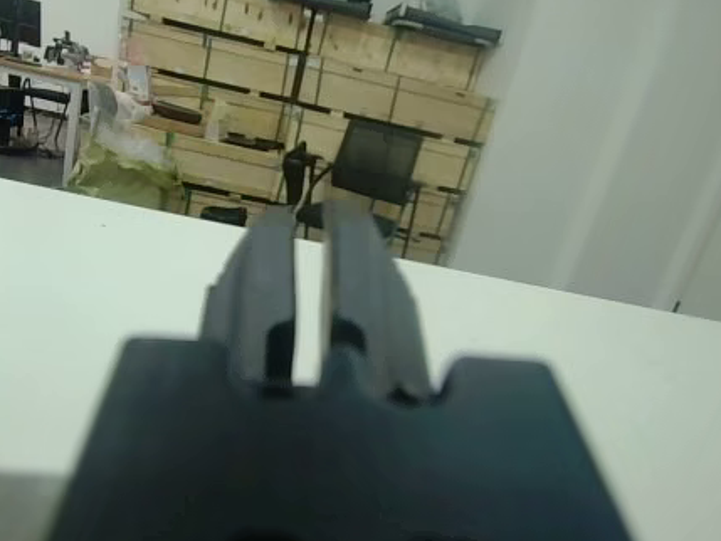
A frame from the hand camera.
[INFO] monitor in frame: Yes
[INFO] the surface at <2, 108> or the surface at <642, 165> in front: The surface at <642, 165>
[INFO] Euclidean distance the surface at <681, 131> to the surface at <29, 244>: 2.7 meters
[INFO] black office chair pixel: <375, 172>
